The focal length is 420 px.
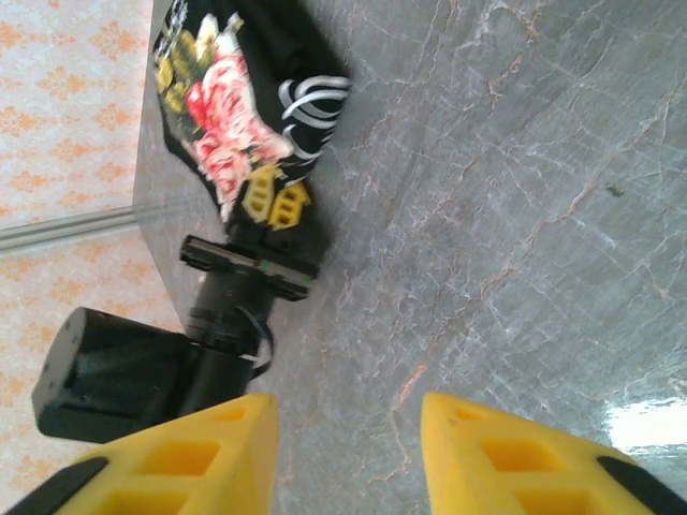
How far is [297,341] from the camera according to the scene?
0.449 meters

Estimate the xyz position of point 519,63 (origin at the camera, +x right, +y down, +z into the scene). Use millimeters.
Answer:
(82, -91, 198)

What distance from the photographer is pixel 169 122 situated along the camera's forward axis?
42.8 centimetres

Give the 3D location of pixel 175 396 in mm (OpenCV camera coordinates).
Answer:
(-109, 90, 263)

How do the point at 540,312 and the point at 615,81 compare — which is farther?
the point at 540,312

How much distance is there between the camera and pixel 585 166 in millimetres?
189

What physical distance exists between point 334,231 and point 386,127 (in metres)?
0.104

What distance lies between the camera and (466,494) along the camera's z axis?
6.1 centimetres

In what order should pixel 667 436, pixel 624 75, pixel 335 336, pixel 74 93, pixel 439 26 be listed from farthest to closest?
pixel 74 93, pixel 335 336, pixel 439 26, pixel 667 436, pixel 624 75

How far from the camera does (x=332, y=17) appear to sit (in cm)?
28.2

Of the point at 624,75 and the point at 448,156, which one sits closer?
the point at 624,75

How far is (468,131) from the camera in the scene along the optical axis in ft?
0.750

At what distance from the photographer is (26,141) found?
0.609 meters

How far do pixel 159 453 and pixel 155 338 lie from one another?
0.677 ft

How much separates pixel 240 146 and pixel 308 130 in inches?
2.88

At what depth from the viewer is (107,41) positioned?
53.3 centimetres

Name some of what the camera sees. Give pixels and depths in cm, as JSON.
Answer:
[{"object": "shirt", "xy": [231, 118], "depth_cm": 33.1}]

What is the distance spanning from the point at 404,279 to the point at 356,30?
169mm
